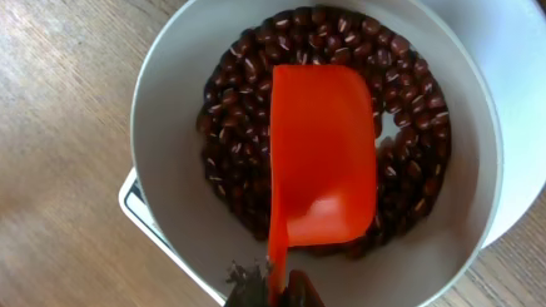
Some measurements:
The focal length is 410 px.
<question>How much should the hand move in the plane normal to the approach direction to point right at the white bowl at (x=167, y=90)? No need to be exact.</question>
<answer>The alignment correction needed for the white bowl at (x=167, y=90) in the gripper's frame is 4 cm to the left and 3 cm up.</answer>
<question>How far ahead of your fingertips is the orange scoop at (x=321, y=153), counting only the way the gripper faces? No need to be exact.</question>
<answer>Estimated 3 cm.</answer>
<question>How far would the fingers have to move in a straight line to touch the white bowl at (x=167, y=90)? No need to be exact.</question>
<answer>Approximately 8 cm.</answer>
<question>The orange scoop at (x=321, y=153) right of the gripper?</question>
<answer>Yes</answer>
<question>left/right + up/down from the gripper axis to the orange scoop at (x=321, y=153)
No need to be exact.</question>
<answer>It's 1 cm to the right and 2 cm up.</answer>
